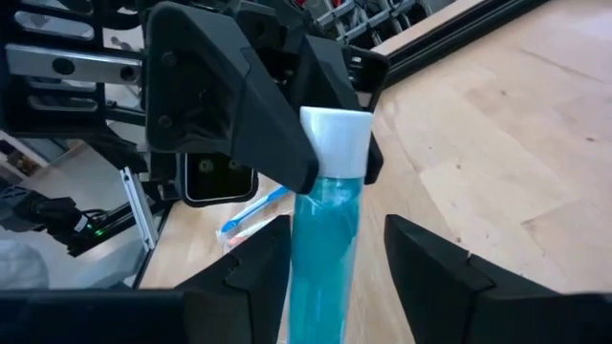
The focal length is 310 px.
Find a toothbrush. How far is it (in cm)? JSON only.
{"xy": [239, 216], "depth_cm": 42.5}
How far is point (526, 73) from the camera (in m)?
0.349
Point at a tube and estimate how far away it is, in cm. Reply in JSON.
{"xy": [337, 128], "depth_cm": 8.8}
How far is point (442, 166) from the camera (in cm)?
31.5
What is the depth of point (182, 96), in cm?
12.1
